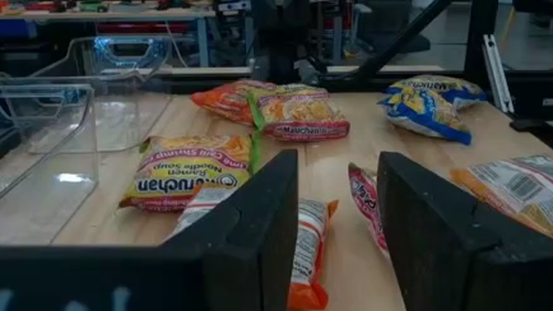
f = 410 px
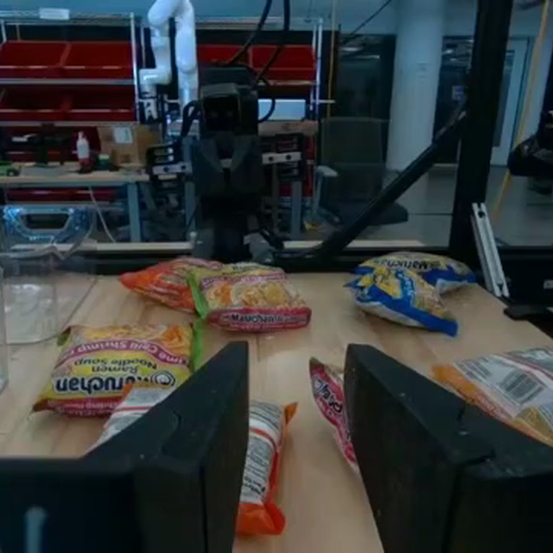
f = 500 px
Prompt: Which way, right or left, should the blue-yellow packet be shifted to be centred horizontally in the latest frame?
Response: left

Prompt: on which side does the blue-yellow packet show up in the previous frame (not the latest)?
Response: right

